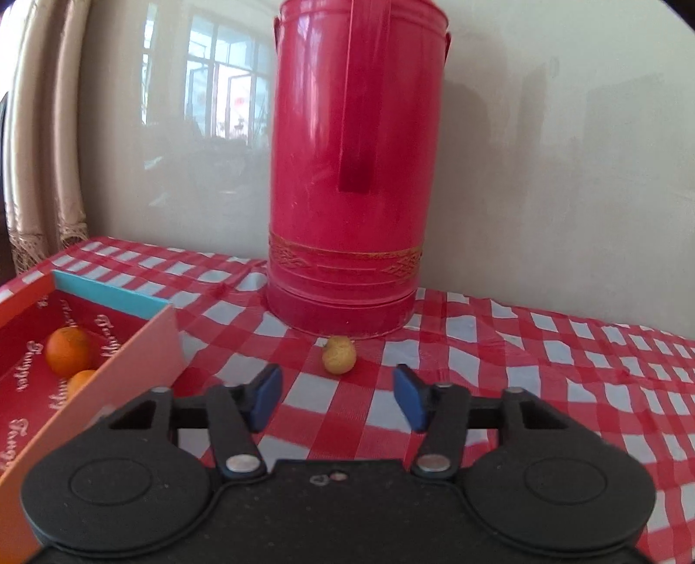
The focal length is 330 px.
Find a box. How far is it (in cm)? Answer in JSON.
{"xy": [146, 332], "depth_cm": 17.0}
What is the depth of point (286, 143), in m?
0.233
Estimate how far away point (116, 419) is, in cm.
6.5
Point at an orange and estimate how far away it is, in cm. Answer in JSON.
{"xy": [68, 347], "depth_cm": 17.3}
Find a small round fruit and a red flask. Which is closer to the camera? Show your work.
Small round fruit: pixel (339, 357), depth ≈ 22.8 cm
Red flask: pixel (360, 67), depth ≈ 15.3 cm
Depths: 15.3 < 22.8
Closer: red flask
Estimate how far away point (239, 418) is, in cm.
7.3
